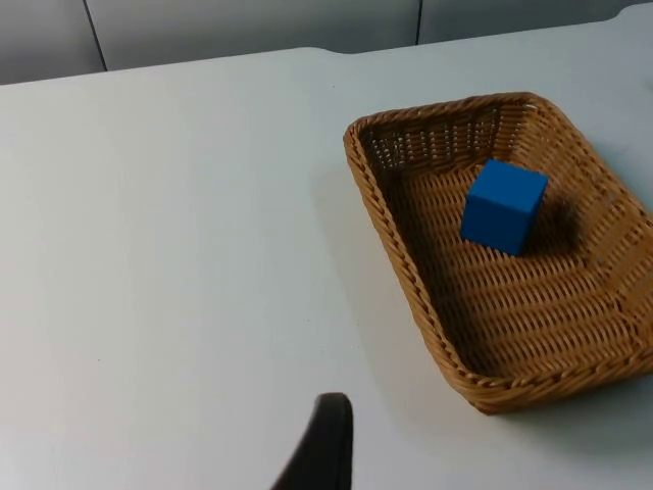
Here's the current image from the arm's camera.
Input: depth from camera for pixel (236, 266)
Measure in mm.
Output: 541 mm
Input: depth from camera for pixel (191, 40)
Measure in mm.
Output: 801 mm
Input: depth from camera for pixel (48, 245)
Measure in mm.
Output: 565 mm
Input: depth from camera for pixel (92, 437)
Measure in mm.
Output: 438 mm
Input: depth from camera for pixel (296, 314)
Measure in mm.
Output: 504 mm
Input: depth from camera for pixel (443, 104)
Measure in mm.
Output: 583 mm
